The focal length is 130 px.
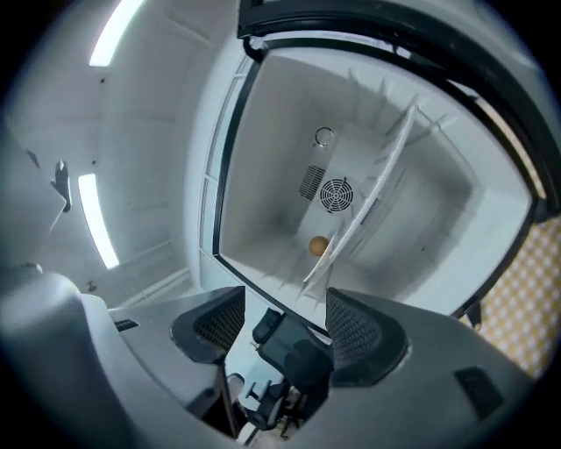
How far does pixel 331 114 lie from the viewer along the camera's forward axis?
240mm

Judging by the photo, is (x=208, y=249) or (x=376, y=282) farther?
(x=208, y=249)

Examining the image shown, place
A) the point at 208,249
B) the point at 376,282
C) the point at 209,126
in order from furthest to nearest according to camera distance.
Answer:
1. the point at 208,249
2. the point at 209,126
3. the point at 376,282

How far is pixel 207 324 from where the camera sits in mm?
51

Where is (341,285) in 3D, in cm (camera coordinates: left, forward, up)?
(-15.1, 29.7, -15.4)

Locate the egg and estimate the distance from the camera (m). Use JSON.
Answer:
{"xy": [318, 245], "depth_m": 0.258}

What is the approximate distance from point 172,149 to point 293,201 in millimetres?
2376

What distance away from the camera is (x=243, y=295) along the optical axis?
0.086 m

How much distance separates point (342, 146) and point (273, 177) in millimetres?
182

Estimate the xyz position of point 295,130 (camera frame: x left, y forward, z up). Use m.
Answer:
(-0.031, 0.246, 0.198)

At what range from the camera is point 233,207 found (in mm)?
235

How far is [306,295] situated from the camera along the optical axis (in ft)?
0.820

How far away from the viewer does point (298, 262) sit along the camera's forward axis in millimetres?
329

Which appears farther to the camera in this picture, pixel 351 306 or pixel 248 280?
pixel 248 280

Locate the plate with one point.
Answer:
[319,264]

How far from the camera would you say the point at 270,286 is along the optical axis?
250mm

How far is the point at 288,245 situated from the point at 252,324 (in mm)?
2159

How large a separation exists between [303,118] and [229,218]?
0.262 meters

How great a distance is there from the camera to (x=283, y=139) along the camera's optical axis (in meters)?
0.236
